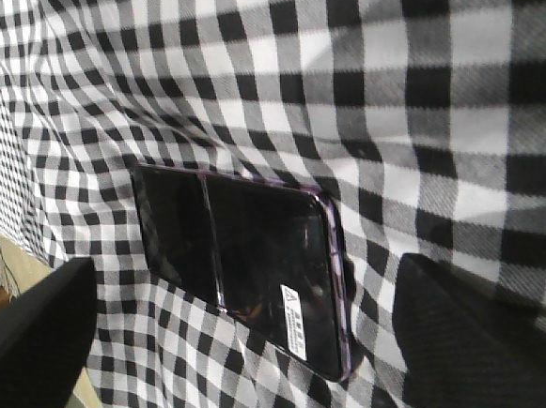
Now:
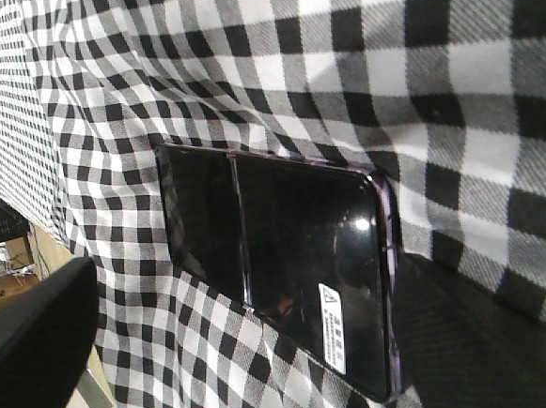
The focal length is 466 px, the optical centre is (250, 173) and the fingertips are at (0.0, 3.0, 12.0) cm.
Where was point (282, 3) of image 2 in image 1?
[240, 63]
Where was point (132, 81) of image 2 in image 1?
[107, 108]
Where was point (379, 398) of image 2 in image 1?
[333, 377]
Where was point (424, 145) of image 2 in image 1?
[355, 174]
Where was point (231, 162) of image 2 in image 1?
[201, 182]
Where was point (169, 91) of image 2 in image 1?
[142, 119]
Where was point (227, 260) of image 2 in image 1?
[200, 267]
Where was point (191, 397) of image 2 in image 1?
[173, 392]
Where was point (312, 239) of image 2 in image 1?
[274, 248]
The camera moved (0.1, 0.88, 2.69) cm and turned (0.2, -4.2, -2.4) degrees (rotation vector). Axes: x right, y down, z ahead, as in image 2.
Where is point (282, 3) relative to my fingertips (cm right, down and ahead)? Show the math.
In image 1: (240, 63)
Lens distortion: small
With the camera's turn undone = (240, 63) rotated by (-0.2, 4.2, 2.4) degrees = (279, 65)
Disparity in y = 65 − 3 = 62 px
Pixels from centre = 65 − 173 = -108 px
Depth = (focal length × move down − pixels from centre × move ahead) / disparity = (466 × 0.88 − (-108) × 2.69) / 62 = (410.08 − (-290.52)) / 62 = 700.6 / 62 = 11.3 cm
Right of the camera = (x − centre x) × depth / focal length = (282 − 250) × 11.3 / 466 = 0.8 cm
Down from the camera = (y − centre y) × depth / focal length = (3 − 173) × 11.3 / 466 = -4.1 cm
Offset = (right, down, depth) − fingertips = (0.8, -4.1, 11.3) − (0.0, 3.0, 12.0) = (0.8, -7.1, -0.7) cm
Would closing now pinch that exact spot? no
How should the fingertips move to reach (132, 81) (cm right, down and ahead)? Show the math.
In image 1: (107, 108)
Lens distortion: small
With the camera's turn undone = (107, 108) rotated by (-0.2, 4.2, 2.4) degrees = (146, 106)
Disparity in y = 106 − 81 = 25 px
Pixels from centre = 106 − 173 = -67 px
Depth = (focal length × move down − pixels from centre × move ahead) / disparity = (466 × 0.88 − (-67) × 2.69) / 25 = (410.08 − (-180.23)) / 25 = 590.31 / 25 = 23.6 cm
Right of the camera = (x − centre x) × depth / focal length = (132 − 250) × 23.6 / 466 = -6.0 cm
Down from the camera = (y − centre y) × depth / focal length = (81 − 173) × 23.6 / 466 = -4.7 cm
Offset = (right, down, depth) − fingertips = (-6.0, -4.7, 23.6) − (0.0, 3.0, 12.0) = (-6.0, -7.7, 11.6) cm
Would closing now pinch that exact spot? no
